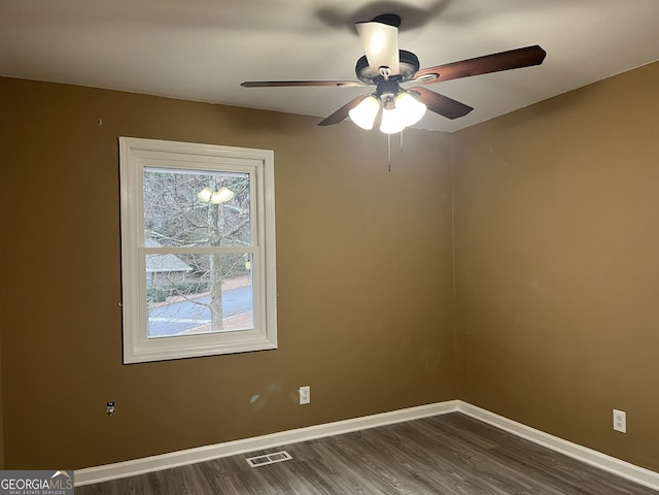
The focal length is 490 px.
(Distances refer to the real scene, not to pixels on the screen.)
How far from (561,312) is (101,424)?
10.3 ft

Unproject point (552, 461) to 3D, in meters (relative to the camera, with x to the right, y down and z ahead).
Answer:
(1.47, 1.41, 3.27)

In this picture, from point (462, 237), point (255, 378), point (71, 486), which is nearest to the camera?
point (71, 486)

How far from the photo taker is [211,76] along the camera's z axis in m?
2.98

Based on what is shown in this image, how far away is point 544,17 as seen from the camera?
2.27 meters

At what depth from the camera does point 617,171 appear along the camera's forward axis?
3068 mm

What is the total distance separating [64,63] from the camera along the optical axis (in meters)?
2.73

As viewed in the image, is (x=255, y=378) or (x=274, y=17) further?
(x=255, y=378)

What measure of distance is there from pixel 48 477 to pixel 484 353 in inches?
125

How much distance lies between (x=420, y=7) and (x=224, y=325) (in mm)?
2433

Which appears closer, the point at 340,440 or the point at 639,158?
the point at 639,158

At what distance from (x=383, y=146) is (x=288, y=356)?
185 centimetres

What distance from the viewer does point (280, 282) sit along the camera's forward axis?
3.67 meters

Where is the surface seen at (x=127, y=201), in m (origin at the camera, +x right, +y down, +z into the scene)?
(-1.31, -0.30, 3.20)

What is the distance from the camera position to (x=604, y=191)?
3141mm

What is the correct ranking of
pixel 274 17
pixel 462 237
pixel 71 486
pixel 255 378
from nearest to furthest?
1. pixel 274 17
2. pixel 71 486
3. pixel 255 378
4. pixel 462 237

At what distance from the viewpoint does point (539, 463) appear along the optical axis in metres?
3.24

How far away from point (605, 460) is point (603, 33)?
2.53 m

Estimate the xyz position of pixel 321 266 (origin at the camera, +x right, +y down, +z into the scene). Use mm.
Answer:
(-60, 147, 3822)

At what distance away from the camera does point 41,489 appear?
2.78 metres

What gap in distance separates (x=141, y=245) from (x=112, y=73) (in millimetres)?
1078

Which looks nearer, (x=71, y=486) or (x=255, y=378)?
(x=71, y=486)

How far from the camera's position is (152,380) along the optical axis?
3264 mm
